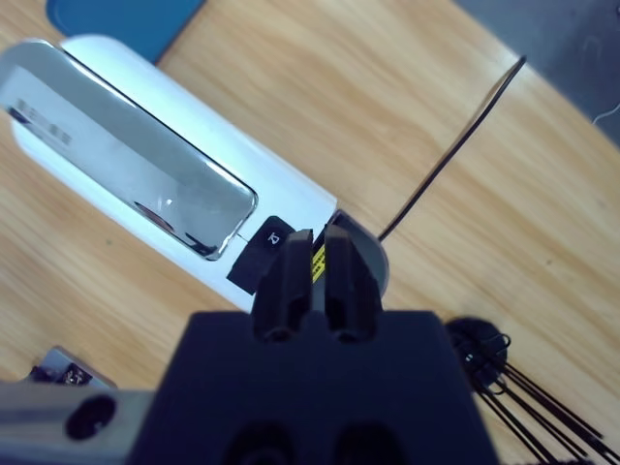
The camera depth at the machine near (146, 183) is 16.3 cm.
The camera sees pixel (414, 209) at a depth of 38.5 cm.
Pixel (267, 229) and pixel (569, 51) differ in depth, and the closer of them is pixel (267, 229).
Checking pixel (543, 49) against pixel (378, 73), the one with less depth is pixel (378, 73).
The direct distance between the machine near (146, 183) and pixel (550, 15) works out to 159.3 cm.
Between pixel (414, 209) and pixel (267, 229), the distance is 27.4 cm.
The distance between the lens and pixel (472, 238) is 39.1 cm.
